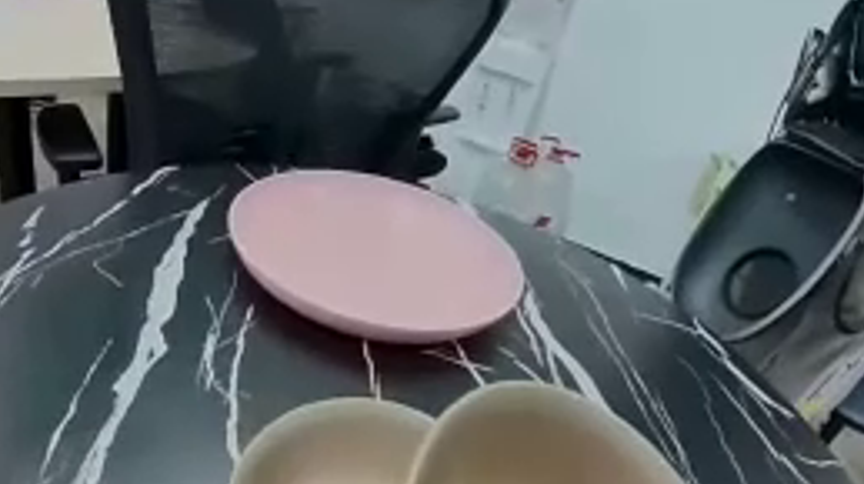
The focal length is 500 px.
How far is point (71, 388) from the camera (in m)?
0.248
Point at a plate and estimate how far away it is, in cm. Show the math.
Pixel: (371, 255)
Edges: (232, 219), (518, 297)
Size in pixels = √((518 − 232)² + (297 − 219)²) = 296 px
Actual size ≈ 23.6 cm
Depth = focal length × actual size / size in pixels = 500 × 23.6 / 296 = 39.9 cm
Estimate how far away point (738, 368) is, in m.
0.449
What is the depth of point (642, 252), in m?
2.177
